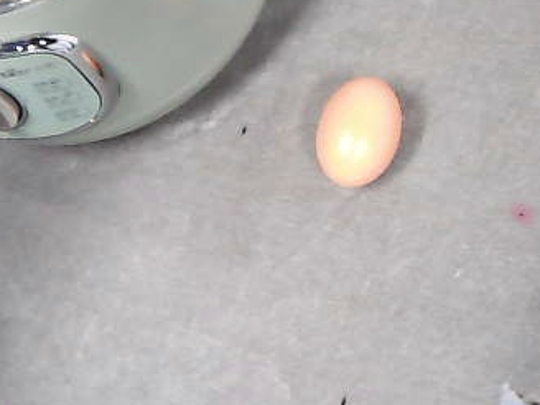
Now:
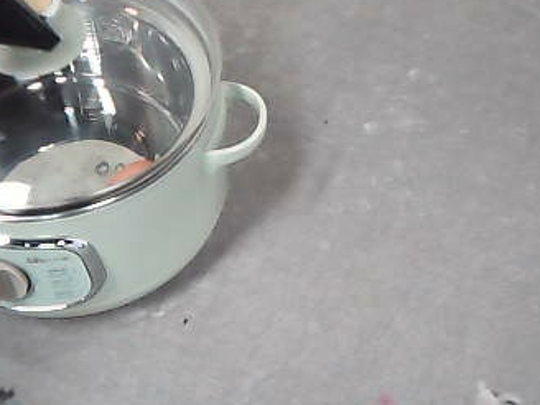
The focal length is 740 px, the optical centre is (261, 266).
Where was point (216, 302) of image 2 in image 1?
[282, 99]
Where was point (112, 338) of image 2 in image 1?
[155, 162]
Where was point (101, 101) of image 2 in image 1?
out of view
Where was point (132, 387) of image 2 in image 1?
[184, 223]
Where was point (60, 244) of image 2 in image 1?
[40, 45]
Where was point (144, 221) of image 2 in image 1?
out of view
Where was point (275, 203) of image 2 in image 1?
out of view
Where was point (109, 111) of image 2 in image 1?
out of view
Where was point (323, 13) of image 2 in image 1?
out of view
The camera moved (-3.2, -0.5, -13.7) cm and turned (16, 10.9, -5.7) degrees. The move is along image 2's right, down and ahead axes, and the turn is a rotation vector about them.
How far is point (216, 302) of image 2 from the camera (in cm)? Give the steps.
In image 1: (282, 99)
Lens distortion: small
Corrected for the turn = (282, 99) rotated by (-16, -10.9, 5.7) degrees = (147, 304)
Shift in x = 147 - 216 = -69 px
Pixels from centre = 147 - 261 = -114 px
Depth = (focal length * move right - pixels from centre * move ahead) / shift = (740 * (-3.2) - (-114) * (-13.7)) / (-69) = (-2368 - 1561.8) / (-69) = -3929.8 / (-69) = 57.0 cm
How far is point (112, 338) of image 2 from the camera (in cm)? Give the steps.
In image 1: (155, 162)
Lens distortion: small
Corrected for the turn = (155, 162) rotated by (-16, -10.9, 5.7) degrees = (6, 352)
Shift in x = 6 - 112 = -106 px
Pixels from centre = 6 - 261 = -255 px
Depth = (focal length * move right - pixels from centre * move ahead) / shift = (740 * (-3.2) - (-255) * (-13.7)) / (-106) = (-2368 - 3493.5) / (-106) = -5861.5 / (-106) = 55.3 cm
